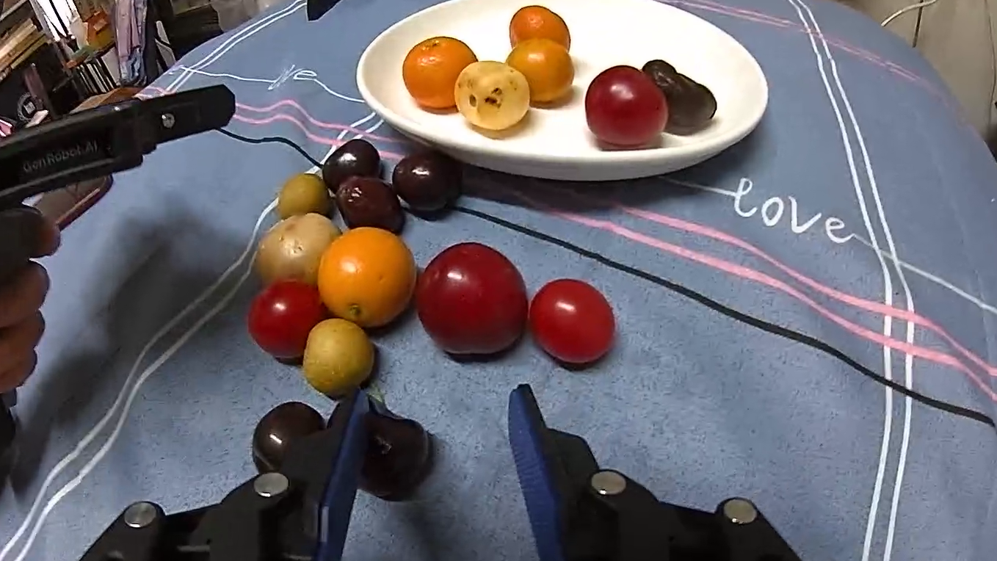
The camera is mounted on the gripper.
Is the white plate near x=726, y=48 closer to the image's right edge than to its left edge?

yes

Is the left half of the image free of the part of the white plate near x=726, y=48?

yes

If y grows downward from the top of the photo, does the large red fruit near x=470, y=299 have a bigger y than the dark plum?

no

